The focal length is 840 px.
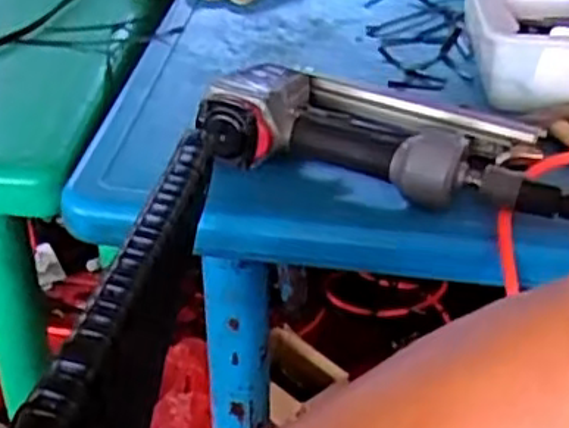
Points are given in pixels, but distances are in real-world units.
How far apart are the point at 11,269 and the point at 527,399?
641 millimetres

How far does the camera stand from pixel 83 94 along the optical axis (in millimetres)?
801

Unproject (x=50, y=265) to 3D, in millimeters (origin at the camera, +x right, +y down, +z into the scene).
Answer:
(-377, 83, 1330)

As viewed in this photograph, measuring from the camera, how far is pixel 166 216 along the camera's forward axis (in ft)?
1.332

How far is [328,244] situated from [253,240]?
5.5 cm

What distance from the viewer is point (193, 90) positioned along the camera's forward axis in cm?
78.6

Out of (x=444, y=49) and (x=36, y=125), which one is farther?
(x=444, y=49)

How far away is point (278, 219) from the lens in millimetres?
611

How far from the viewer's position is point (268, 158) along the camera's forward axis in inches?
25.63

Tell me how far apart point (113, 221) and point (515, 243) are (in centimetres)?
29.1

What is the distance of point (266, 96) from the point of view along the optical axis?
2.160ft

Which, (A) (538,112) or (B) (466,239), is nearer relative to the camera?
(B) (466,239)

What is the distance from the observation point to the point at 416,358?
0.320m

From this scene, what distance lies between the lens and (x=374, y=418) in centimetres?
29.9

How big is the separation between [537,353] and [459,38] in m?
0.647

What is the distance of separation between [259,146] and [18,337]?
1.285 feet

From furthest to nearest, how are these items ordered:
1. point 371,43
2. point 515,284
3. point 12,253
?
point 371,43 → point 12,253 → point 515,284

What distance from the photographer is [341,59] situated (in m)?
0.876

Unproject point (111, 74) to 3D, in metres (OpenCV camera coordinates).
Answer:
(-0.176, -0.141, 0.847)

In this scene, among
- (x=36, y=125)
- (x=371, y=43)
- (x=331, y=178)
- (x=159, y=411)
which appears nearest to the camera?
(x=331, y=178)

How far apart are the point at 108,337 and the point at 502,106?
0.547 metres

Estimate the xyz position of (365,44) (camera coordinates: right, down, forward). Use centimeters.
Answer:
(8.4, -17.8, 89.9)

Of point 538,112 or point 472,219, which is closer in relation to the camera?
point 472,219
